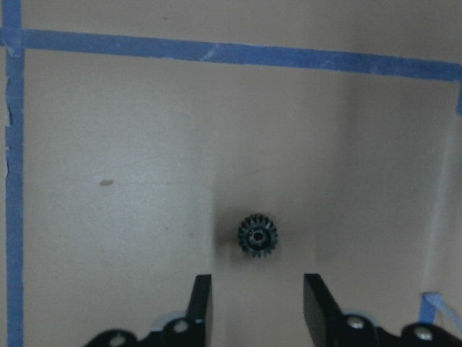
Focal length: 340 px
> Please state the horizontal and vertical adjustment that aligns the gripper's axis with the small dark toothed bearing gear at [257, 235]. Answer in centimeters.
right 0.2 cm, then up 2.1 cm
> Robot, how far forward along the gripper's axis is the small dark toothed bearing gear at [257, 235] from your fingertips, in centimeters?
2.7 cm
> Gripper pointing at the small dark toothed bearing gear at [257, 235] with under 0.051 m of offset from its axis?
yep
